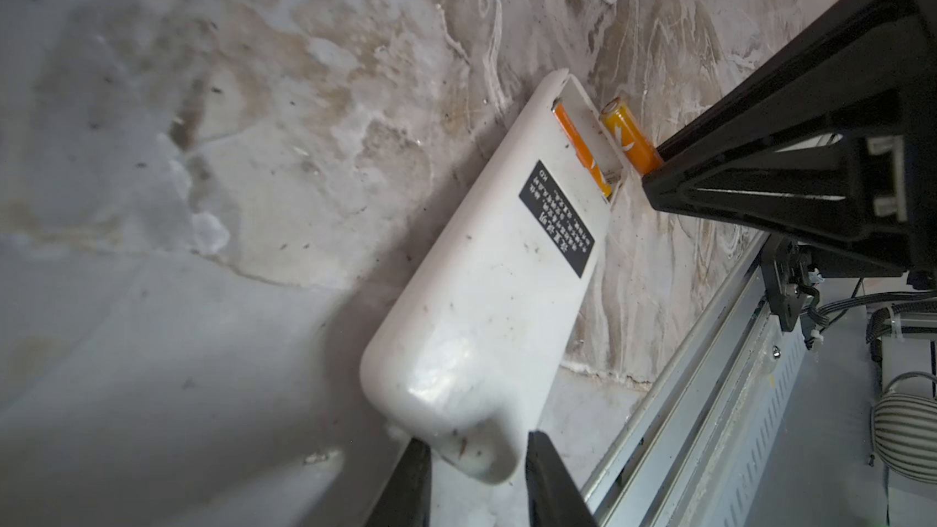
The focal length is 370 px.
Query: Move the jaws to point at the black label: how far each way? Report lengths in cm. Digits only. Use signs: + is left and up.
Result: -2.2, 4.7
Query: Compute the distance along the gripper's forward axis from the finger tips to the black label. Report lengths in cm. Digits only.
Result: 5.3
